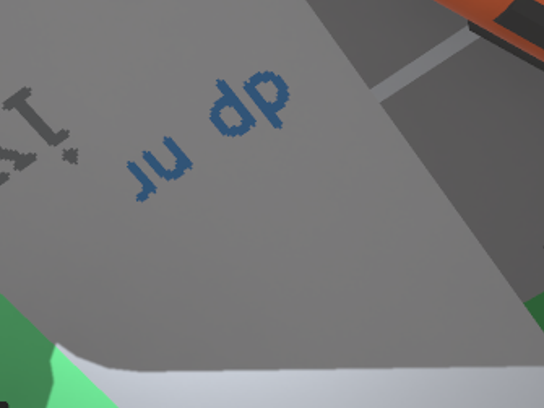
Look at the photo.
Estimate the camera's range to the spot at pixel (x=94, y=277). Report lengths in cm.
10.9 centimetres
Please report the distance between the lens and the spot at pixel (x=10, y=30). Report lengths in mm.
95 millimetres
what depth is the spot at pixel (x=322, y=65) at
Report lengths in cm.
9.5 centimetres
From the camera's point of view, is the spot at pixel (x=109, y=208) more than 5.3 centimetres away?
yes
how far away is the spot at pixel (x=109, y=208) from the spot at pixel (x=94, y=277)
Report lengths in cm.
1.0 centimetres
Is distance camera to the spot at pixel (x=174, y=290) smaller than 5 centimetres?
no
